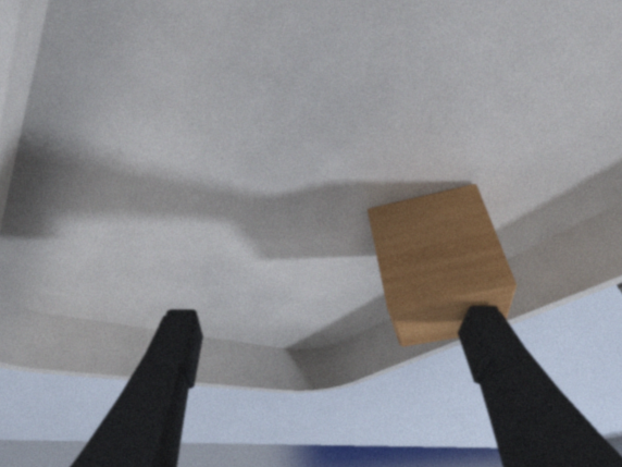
**how far the block at [438, 262] from the tray at [282, 152]
Give it in cm. Reply in plain English.**
5.1 centimetres

**Tell me: the tray at [282, 152] or pixel [584, 225], which is nearer the camera? Reply in plain English.**
Closer: the tray at [282, 152]

**Quick one: depth of pixel [275, 379], in cm? Reply in plain English.**
22.3 centimetres, roughly.

**is pixel [552, 303] further away than 30 centimetres from cam**
No

**dist pixel [97, 80] to pixel [210, 232], in cm? Reply in plain English.**
Just about 6.0 centimetres.

**Farther one, pixel [97, 80] or the block at [438, 262]? Reply in plain English.**
It's the block at [438, 262].

